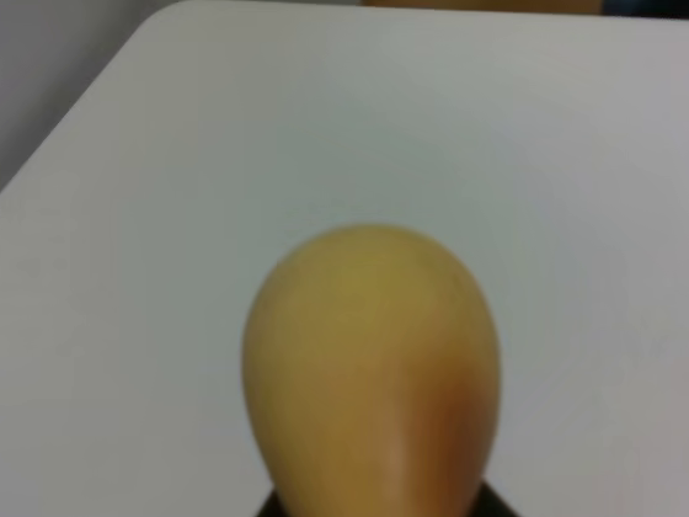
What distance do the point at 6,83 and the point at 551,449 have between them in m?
0.341

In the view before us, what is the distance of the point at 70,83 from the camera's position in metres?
0.448

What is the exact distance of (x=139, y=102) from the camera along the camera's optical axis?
0.427 m

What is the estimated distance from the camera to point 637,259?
0.279 m

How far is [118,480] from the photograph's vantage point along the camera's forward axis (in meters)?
0.269

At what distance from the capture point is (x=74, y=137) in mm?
420

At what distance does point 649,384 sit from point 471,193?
112mm

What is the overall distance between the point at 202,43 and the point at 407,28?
127 millimetres

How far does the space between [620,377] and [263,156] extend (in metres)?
0.200

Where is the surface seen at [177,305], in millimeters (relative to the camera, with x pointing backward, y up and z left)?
(-319, -20, 71)

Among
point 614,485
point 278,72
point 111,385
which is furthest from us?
point 278,72

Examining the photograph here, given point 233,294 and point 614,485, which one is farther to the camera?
point 233,294

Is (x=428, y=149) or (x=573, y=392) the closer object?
(x=573, y=392)

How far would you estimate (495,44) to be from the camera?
38.7cm

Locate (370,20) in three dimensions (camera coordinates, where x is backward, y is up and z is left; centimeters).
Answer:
(-42.9, 13.6, -1.5)

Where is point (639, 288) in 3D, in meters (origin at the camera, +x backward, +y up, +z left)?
(-0.271, -0.011, -0.106)

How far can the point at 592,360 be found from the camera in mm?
256

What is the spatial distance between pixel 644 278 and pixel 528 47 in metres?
0.157

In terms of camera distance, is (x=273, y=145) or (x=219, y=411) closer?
(x=219, y=411)

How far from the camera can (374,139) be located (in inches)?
14.20

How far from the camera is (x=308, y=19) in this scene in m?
0.444

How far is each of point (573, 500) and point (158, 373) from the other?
0.161m

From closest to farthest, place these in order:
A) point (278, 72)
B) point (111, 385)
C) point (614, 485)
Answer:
point (614, 485) → point (111, 385) → point (278, 72)
